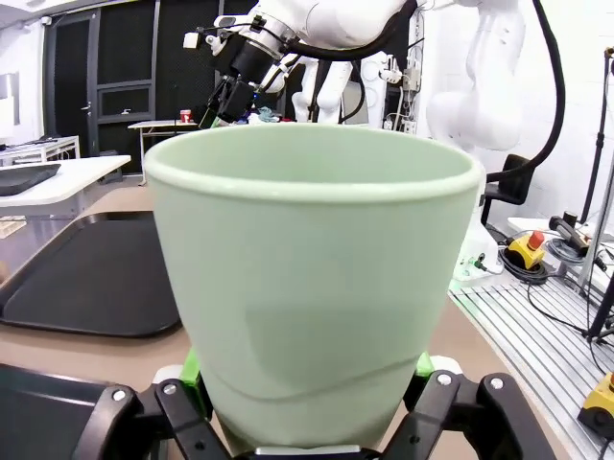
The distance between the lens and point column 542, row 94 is 236 centimetres.
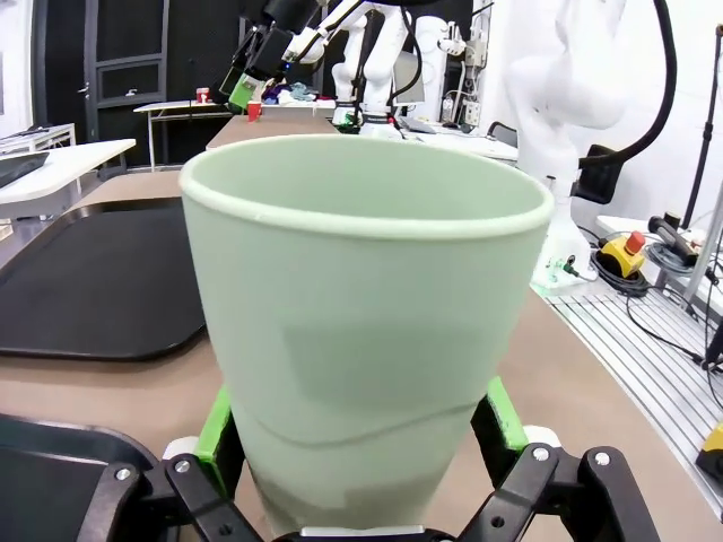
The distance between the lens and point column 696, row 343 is 56 centimetres.
